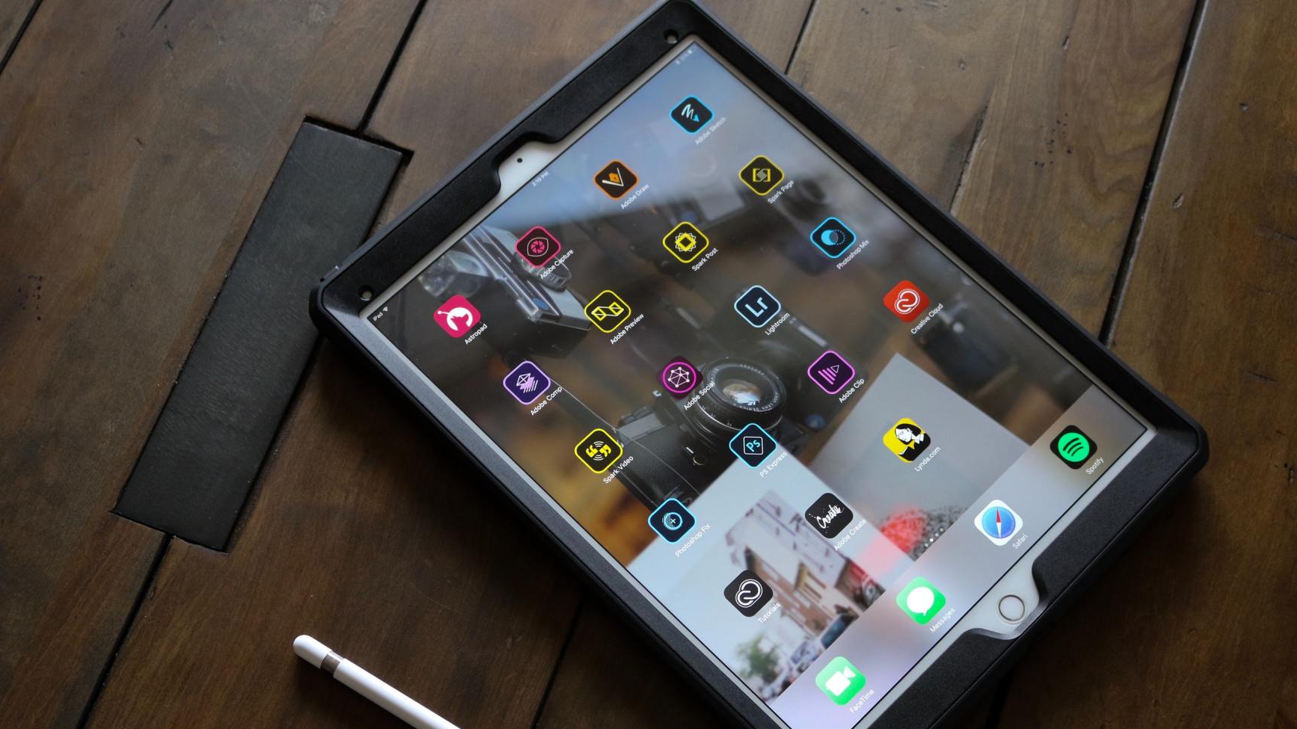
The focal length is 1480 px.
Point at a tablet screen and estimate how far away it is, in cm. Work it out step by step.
Pixel: (758, 390)
Edge pixels: (509, 198), (1002, 575)
Size in the image = sqrt((1002 - 509)**2 + (575 - 198)**2) = 621 px
Actual size ~ 24.6 cm
Depth = focal length * actual size / size in the image = 1480 * 24.6 / 621 = 58.6 cm
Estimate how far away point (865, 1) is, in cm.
65.2
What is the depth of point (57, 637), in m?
0.59
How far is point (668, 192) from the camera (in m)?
0.61
